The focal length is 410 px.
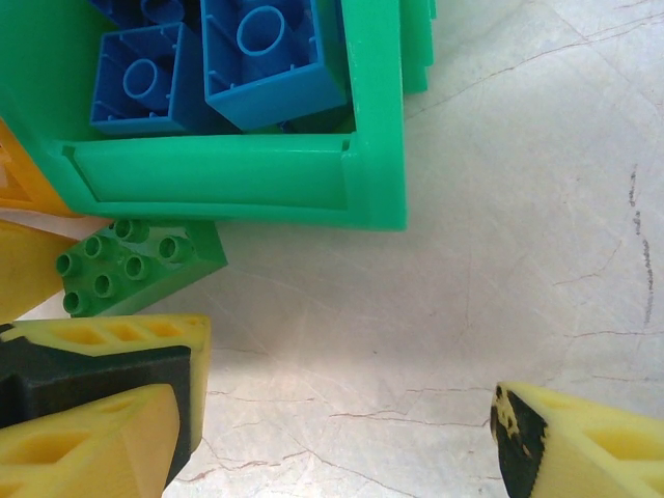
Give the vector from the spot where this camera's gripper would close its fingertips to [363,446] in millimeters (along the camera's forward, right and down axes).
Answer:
(42, 11, 30)

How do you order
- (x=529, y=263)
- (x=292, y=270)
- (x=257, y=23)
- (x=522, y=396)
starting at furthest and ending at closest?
(x=292, y=270), (x=529, y=263), (x=257, y=23), (x=522, y=396)

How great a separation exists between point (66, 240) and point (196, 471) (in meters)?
0.11

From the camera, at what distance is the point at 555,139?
0.13 m

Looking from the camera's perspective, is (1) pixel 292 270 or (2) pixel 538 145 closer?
(2) pixel 538 145

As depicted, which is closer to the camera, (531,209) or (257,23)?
(257,23)

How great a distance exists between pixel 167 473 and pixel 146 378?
2.2 centimetres

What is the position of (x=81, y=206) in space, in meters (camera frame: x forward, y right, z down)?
(0.143, -0.087, -0.015)

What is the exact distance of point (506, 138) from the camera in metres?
0.13

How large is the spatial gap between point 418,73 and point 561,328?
90 mm

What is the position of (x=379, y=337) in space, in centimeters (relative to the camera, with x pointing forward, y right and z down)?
(13.8, 1.8, 2.9)

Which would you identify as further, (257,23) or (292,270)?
(292,270)

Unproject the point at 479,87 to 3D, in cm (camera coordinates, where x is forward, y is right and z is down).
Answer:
(13.7, 5.2, -5.5)

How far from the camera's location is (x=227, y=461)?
0.495ft

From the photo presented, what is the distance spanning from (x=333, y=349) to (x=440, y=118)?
8.8 centimetres

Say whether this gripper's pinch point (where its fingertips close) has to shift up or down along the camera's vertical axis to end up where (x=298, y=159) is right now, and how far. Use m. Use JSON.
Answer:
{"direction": "up", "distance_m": 0.059}

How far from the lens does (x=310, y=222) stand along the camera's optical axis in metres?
0.12

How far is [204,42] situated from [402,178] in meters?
0.06

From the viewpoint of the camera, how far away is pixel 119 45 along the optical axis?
0.13 m

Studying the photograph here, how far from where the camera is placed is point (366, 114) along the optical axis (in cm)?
9.1

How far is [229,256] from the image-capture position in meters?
0.16

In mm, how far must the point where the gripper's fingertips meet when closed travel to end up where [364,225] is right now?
47

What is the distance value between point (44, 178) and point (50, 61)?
0.04m

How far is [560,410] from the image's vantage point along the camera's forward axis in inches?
2.94

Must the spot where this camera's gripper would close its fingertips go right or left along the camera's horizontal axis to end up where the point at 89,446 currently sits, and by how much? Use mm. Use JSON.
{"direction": "left", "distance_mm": 39}

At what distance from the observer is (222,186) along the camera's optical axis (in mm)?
123

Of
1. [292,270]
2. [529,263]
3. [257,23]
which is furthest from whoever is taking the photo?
[292,270]
